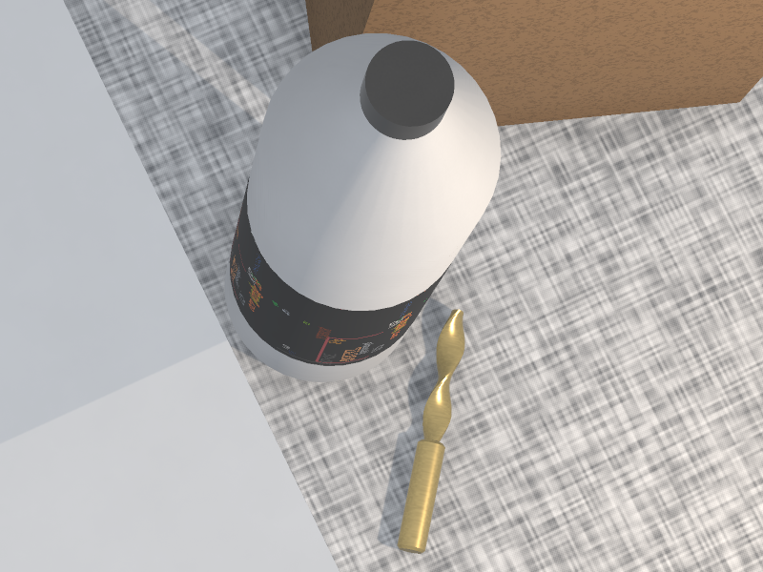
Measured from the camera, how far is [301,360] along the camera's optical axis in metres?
1.045

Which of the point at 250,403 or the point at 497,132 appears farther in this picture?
the point at 250,403

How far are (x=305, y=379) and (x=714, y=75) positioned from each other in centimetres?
23.2

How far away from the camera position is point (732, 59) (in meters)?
1.067

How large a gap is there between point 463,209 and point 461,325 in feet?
0.787

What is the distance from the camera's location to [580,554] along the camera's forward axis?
3.554 feet

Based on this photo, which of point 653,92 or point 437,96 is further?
point 653,92

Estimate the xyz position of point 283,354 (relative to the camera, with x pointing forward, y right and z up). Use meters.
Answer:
(1.046, -0.043, -0.030)

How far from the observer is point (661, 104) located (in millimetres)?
1125

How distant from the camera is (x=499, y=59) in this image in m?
1.018

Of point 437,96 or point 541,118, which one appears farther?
point 541,118

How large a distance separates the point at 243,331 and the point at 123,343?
2.592ft

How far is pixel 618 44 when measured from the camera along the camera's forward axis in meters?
1.020

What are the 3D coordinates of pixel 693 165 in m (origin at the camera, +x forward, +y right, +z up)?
(1.131, 0.147, 0.057)

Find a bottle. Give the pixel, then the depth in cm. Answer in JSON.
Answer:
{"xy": [357, 203], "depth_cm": 83.8}

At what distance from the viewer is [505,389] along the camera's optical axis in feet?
3.595

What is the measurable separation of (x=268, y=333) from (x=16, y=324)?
33.24 inches

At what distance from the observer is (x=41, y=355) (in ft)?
6.027
